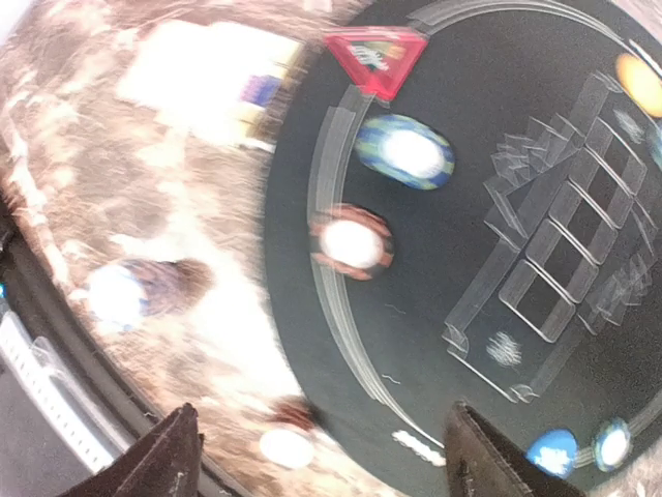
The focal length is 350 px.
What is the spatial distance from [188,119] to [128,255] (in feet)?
0.375

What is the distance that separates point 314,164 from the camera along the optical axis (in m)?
0.234

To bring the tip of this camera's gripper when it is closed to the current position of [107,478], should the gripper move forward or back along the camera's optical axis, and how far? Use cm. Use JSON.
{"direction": "back", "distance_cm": 4.1}

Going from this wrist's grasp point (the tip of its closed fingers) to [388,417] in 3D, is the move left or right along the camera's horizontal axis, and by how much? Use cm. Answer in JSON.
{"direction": "right", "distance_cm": 4.6}

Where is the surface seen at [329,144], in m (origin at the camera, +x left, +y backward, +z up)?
(-0.005, -0.233, 0.071)

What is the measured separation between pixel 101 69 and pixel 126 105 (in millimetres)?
60

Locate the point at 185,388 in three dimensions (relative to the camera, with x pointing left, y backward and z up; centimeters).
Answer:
(10.3, -24.1, -10.6)

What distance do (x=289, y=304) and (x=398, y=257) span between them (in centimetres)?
7.9

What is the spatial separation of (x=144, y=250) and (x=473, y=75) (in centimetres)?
27.9

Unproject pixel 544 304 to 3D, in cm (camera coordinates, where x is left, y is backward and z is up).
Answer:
(-15.8, -21.5, -3.9)

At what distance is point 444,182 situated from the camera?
0.209 metres

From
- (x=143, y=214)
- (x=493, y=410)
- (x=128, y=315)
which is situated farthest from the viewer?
(x=143, y=214)

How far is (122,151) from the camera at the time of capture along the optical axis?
251mm

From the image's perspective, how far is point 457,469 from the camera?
0.271 ft

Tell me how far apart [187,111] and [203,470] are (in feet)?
0.896

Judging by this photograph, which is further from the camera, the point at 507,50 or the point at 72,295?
the point at 72,295

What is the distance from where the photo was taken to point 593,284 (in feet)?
0.693

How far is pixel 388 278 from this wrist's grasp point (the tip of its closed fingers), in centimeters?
14.4

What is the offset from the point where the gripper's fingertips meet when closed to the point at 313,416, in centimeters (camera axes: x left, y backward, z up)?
(0.6, -13.7, -6.5)

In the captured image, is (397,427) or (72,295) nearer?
(397,427)

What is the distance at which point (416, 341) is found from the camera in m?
0.224

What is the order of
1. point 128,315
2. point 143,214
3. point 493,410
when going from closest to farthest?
point 128,315
point 493,410
point 143,214

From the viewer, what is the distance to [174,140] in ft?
0.809

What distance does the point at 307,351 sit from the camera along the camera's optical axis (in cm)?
23.2

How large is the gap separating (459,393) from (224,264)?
0.187 metres

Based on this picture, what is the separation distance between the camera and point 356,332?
9.00 inches

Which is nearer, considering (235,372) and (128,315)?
(128,315)
